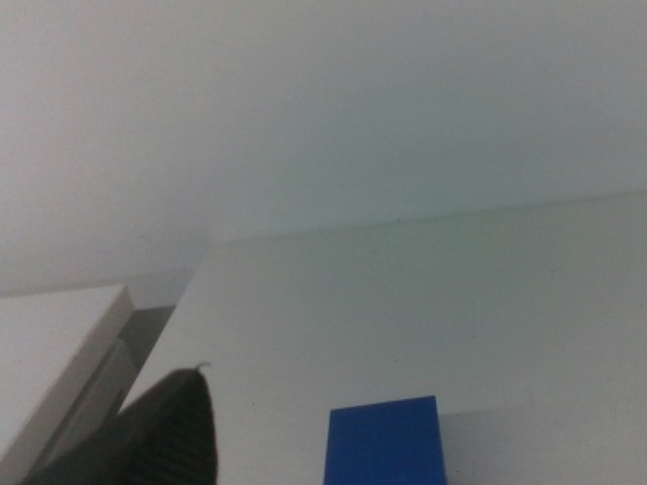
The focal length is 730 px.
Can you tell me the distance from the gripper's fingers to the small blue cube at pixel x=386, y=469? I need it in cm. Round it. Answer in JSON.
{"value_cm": 20}
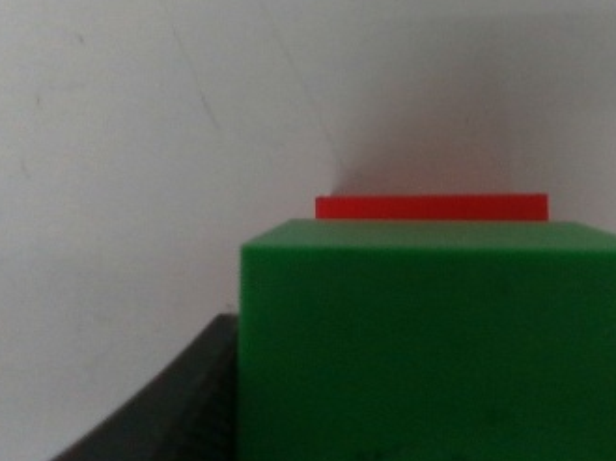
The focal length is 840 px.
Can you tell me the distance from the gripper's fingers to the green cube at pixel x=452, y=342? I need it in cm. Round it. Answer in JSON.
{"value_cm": 2}
